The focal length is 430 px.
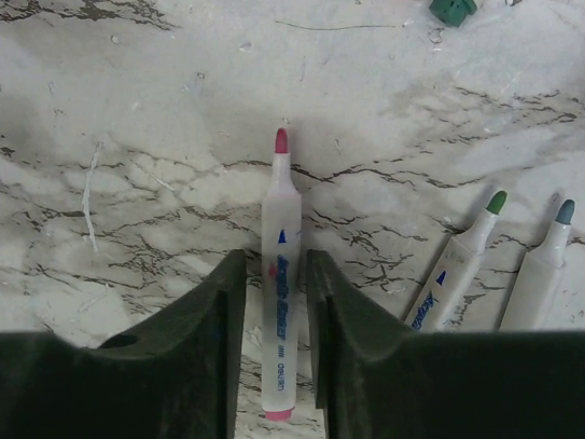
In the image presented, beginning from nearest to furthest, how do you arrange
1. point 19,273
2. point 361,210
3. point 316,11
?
point 316,11 < point 361,210 < point 19,273

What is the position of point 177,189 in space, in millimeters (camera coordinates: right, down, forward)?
(-41, -11, 149)

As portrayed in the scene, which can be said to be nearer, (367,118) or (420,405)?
(420,405)

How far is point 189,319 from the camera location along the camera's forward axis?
3.41 inches

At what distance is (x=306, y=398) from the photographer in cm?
17.6

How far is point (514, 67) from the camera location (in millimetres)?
122

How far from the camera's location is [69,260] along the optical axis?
0.166 metres

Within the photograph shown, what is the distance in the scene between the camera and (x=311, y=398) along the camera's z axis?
175 mm

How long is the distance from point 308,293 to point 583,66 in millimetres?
108

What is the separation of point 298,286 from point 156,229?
5.6cm

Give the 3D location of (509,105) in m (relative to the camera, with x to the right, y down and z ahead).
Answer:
(0.066, -0.035, 0.126)

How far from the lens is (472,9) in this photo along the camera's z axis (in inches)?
4.39

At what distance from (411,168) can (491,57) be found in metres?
0.040

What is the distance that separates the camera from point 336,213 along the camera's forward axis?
0.145 meters

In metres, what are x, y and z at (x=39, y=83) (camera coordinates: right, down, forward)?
(-0.086, -0.046, 0.142)

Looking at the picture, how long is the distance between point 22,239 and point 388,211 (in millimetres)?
140

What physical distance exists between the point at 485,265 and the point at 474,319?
0.071 feet

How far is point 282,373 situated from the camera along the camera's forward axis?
0.156 metres

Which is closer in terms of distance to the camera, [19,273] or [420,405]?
[420,405]

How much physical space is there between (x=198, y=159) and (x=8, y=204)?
0.259ft

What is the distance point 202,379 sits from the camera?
0.073m

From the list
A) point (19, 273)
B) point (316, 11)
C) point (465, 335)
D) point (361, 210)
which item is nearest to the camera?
point (465, 335)

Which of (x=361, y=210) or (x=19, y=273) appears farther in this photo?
(x=19, y=273)
